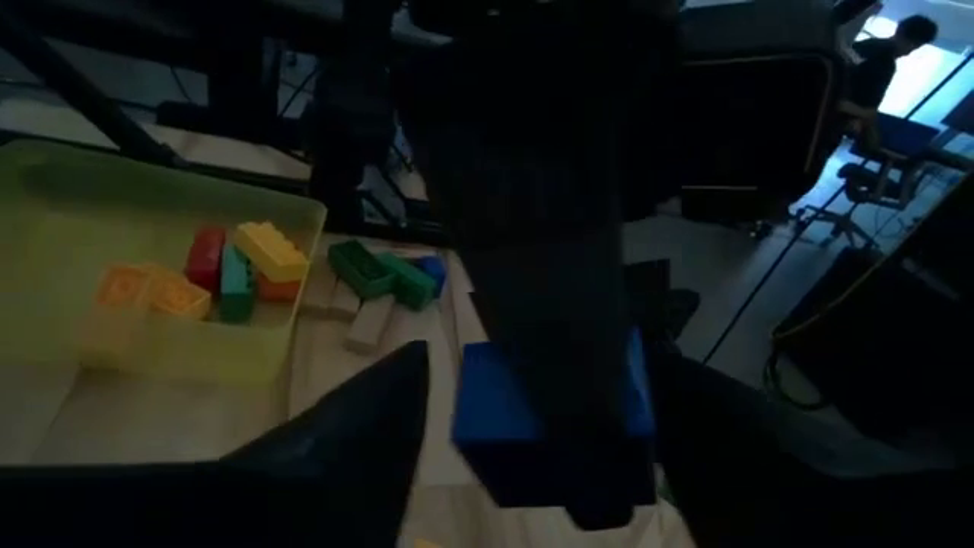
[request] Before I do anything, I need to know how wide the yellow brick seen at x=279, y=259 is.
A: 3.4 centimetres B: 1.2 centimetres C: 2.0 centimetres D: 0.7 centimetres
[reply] A
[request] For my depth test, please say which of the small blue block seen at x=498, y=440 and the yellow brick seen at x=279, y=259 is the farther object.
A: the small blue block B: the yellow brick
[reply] B
